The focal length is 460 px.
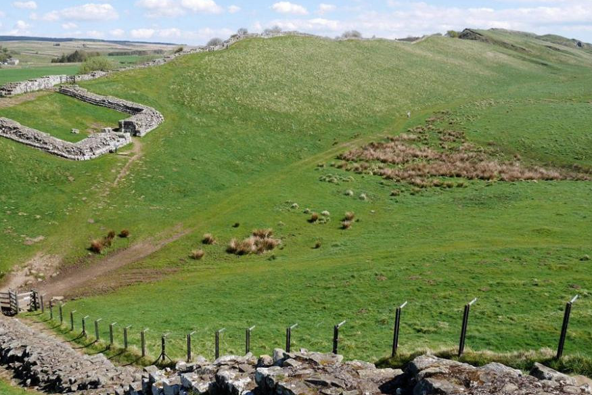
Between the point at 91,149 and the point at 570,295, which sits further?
the point at 91,149

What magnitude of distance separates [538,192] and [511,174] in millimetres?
8269

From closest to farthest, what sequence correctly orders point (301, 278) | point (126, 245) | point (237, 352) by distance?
point (237, 352) → point (301, 278) → point (126, 245)

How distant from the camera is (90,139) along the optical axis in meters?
55.5

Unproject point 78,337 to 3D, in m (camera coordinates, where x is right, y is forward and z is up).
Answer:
(-13.19, 26.74, -8.49)

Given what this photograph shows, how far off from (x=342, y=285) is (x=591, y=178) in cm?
4747

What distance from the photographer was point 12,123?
53.9m

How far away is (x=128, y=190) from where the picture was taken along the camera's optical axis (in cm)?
4878

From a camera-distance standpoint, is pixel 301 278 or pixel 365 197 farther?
pixel 365 197

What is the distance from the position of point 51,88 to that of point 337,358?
2912 inches

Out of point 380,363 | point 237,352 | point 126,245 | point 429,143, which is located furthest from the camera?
point 429,143

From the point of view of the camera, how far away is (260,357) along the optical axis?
17.7 m

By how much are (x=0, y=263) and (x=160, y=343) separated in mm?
19090

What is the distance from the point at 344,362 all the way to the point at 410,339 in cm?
730

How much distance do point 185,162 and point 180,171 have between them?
2.69 m

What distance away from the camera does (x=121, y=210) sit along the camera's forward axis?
1776 inches

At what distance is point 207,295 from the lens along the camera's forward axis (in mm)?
32289

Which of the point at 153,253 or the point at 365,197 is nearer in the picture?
the point at 153,253

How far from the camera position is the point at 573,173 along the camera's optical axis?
65.1m

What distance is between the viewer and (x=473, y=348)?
2138cm

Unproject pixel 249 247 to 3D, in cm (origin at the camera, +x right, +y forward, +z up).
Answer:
(-422, 4071, -447)

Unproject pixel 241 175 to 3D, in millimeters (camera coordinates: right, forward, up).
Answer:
(-7145, 58925, 2831)

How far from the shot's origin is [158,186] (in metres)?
51.0
